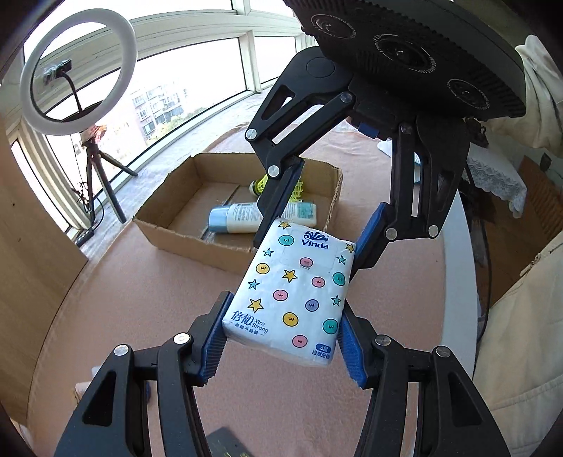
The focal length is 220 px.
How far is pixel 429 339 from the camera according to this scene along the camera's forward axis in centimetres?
18.1

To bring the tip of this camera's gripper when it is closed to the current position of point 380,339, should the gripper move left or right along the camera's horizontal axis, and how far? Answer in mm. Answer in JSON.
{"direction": "right", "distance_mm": 40}

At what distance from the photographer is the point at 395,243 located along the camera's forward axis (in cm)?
26.6

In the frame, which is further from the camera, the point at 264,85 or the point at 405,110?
the point at 264,85

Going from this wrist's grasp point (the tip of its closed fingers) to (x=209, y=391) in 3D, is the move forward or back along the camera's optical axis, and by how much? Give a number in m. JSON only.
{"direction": "forward", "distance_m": 0.042}

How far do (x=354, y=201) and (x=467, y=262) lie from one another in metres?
0.20

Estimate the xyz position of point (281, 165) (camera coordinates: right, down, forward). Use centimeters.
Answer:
(0.0, -4.1, 11.6)

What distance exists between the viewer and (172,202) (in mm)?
322

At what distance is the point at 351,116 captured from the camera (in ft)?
0.34

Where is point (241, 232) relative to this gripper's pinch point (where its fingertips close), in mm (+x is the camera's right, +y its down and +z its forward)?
(-53, -43, 150)

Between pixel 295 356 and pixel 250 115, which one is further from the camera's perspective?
pixel 250 115

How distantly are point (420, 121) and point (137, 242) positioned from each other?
0.40 m

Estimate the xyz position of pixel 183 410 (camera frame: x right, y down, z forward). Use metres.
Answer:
(-0.027, 0.047, 0.040)

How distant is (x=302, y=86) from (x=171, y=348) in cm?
14.2

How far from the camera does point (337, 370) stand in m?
0.18

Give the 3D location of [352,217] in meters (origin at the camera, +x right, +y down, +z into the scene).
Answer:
(0.100, -0.032, 0.301)

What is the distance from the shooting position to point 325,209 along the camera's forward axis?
31.0 centimetres

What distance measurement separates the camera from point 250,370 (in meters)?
0.19

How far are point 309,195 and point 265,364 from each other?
24.5 cm

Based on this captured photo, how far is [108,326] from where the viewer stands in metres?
0.22

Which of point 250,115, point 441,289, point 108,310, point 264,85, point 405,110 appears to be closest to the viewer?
point 405,110

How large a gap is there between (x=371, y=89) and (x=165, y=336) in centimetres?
29.7

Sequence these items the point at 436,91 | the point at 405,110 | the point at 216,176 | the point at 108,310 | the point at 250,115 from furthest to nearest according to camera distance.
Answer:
the point at 250,115 > the point at 216,176 > the point at 108,310 > the point at 405,110 > the point at 436,91

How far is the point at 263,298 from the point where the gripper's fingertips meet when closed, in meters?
0.03

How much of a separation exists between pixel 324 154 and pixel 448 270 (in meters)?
0.32

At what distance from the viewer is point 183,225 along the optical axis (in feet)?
1.04
